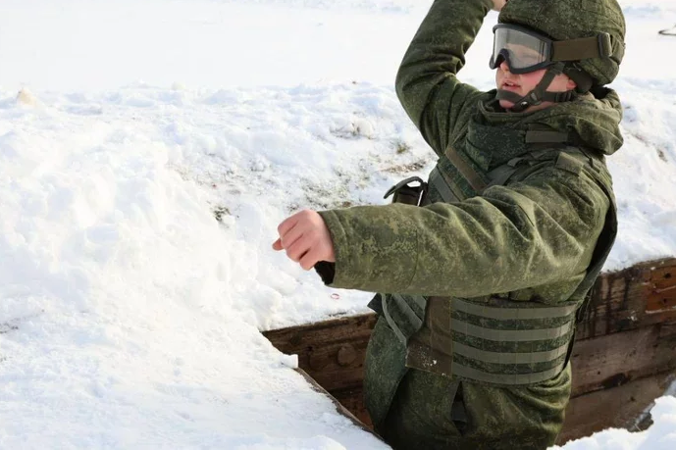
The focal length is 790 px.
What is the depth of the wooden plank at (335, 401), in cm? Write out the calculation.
Opposite edges: (295, 369), (379, 440)
Physical size ≈ 39.3 cm
Apparent size = sqrt((379 - 295)^2 + (440 - 369)^2) = 110 px
Distance from the camera = focal length * physical size / apparent size = 790 * 39.3 / 110 = 282.2 cm
